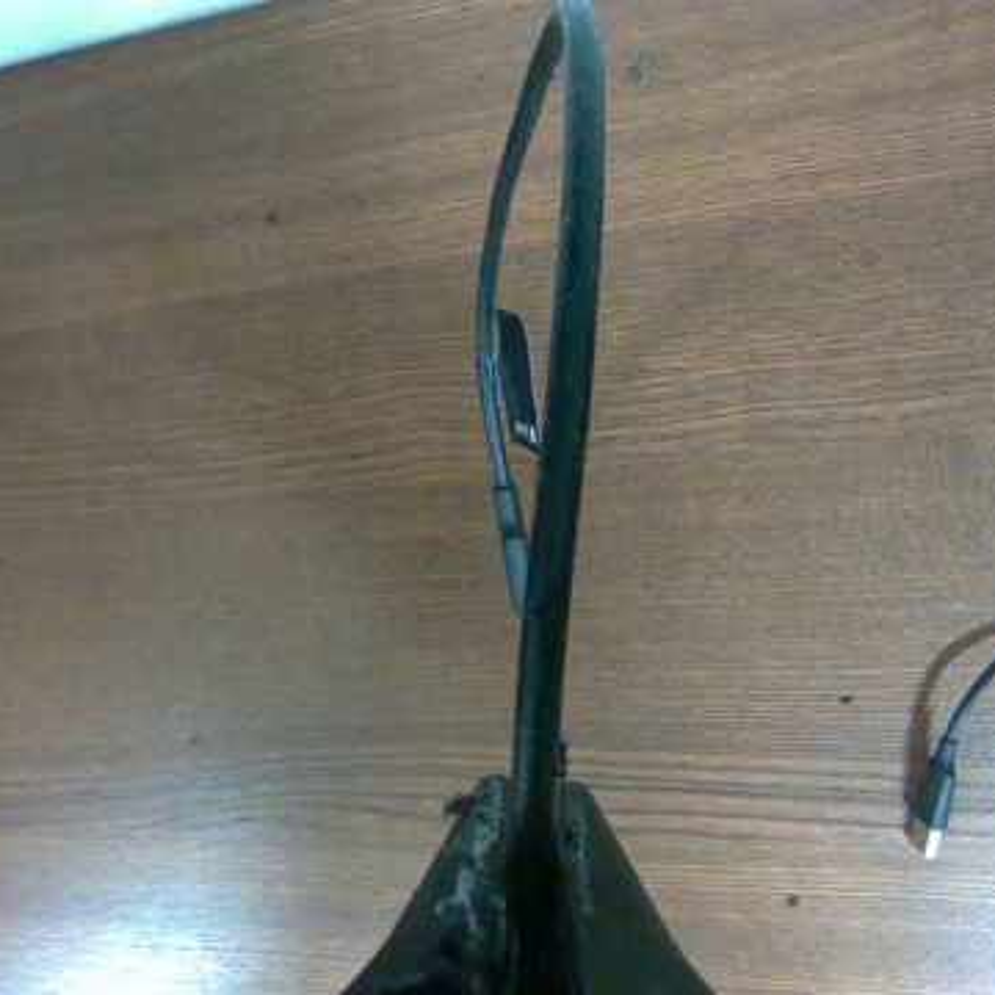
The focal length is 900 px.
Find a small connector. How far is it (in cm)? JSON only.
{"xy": [927, 825], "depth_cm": 37.0}
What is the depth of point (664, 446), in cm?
40.1
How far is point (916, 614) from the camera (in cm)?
37.3
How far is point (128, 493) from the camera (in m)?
0.474
